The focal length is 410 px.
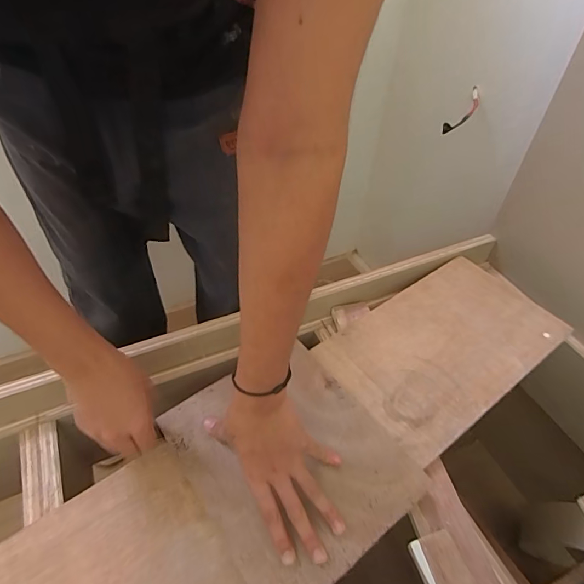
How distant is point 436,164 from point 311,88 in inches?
37.75

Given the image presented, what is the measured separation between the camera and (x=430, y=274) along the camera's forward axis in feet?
2.194

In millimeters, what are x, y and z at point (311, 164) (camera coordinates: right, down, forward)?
(12, -76, 243)

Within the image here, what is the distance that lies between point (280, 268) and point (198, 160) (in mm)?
281

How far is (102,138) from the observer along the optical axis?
0.496 metres

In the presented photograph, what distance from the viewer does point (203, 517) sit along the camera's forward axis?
42.9 centimetres

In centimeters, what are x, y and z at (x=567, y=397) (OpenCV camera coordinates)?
(44.5, 16.9, 66.2)

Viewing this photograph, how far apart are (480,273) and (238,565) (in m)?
0.544

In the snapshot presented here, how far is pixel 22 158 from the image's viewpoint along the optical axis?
0.495 m

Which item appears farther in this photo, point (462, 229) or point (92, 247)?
point (462, 229)

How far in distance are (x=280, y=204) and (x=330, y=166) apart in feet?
0.127

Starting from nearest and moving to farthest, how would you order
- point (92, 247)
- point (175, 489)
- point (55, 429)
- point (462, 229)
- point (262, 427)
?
point (262, 427) → point (175, 489) → point (55, 429) → point (92, 247) → point (462, 229)

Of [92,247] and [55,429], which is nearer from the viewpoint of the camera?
[55,429]

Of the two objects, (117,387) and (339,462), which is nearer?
(117,387)

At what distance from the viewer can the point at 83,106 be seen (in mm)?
462

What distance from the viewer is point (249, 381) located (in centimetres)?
36.4

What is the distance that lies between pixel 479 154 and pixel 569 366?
548 millimetres

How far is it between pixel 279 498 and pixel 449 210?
872 millimetres

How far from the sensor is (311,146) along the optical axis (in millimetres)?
237

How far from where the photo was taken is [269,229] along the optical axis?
27.3 centimetres

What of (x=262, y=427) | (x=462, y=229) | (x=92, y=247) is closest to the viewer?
(x=262, y=427)

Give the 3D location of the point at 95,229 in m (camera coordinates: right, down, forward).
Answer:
(-0.268, -0.086, 0.566)

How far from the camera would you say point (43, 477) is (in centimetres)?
46.9
